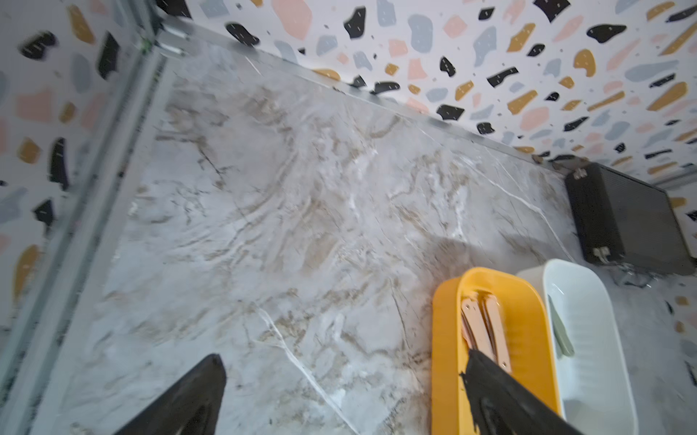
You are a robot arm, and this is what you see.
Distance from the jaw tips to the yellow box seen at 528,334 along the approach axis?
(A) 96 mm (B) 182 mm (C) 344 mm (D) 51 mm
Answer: B
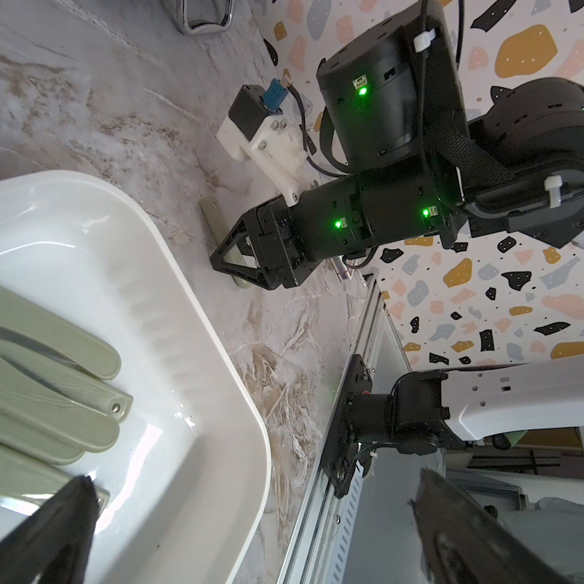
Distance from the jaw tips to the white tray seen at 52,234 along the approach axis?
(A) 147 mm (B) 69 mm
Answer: A
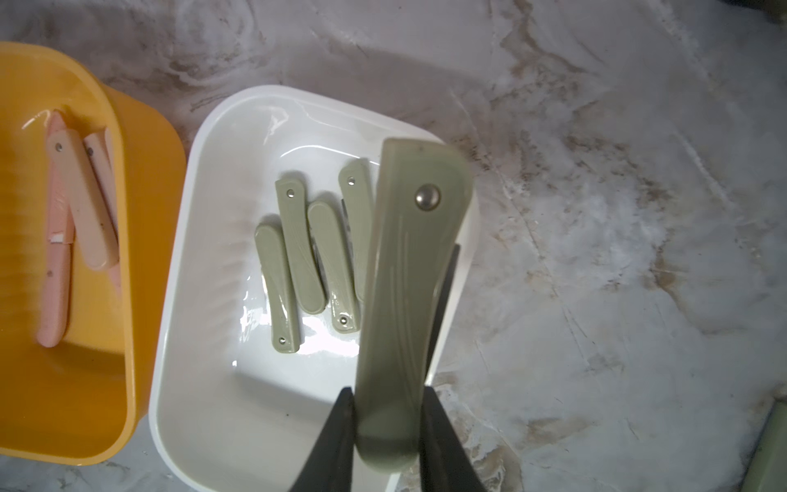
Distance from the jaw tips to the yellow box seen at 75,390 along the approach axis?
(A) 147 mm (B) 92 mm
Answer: B
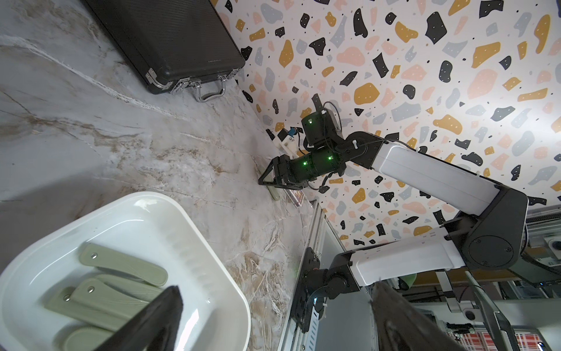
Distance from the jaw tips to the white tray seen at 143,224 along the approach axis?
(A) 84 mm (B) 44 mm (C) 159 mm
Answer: C
